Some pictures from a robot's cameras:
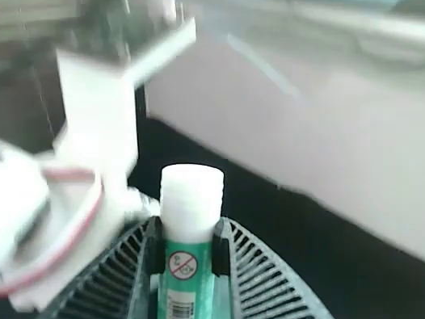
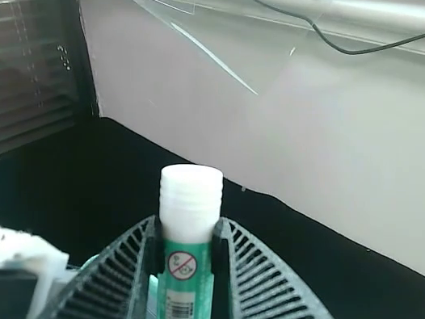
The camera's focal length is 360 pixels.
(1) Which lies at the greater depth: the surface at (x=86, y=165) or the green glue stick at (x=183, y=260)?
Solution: surface at (x=86, y=165)
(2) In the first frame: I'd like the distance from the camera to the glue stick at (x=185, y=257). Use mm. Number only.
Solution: 130
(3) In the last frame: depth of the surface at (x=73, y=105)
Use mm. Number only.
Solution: 702
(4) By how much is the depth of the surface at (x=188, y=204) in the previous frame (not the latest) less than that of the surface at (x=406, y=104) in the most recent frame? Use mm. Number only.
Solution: 211
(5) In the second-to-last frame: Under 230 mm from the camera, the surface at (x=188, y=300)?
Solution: yes
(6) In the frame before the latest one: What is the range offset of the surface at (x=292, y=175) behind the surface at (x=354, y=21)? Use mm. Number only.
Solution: 199
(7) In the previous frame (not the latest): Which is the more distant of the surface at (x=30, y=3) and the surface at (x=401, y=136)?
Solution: surface at (x=30, y=3)
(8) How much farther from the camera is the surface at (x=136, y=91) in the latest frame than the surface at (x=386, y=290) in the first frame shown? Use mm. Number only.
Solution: 184
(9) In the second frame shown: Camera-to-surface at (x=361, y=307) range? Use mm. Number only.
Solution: 389
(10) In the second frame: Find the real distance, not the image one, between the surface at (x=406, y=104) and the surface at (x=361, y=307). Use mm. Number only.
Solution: 217
